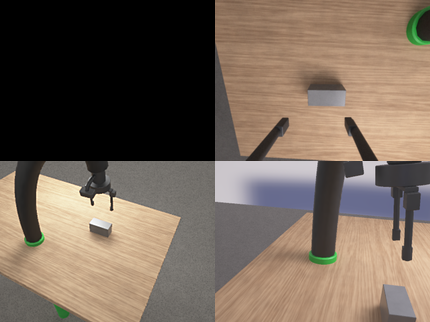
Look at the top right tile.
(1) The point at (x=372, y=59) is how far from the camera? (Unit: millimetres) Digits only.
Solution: 268
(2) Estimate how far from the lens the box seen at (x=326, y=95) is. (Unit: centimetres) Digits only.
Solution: 23.8
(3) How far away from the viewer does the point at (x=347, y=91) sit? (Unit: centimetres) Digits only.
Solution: 29.3
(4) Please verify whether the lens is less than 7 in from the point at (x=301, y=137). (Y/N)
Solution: N
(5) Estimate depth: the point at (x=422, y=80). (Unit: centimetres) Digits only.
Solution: 28.0
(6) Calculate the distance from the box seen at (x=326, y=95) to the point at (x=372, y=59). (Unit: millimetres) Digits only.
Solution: 170
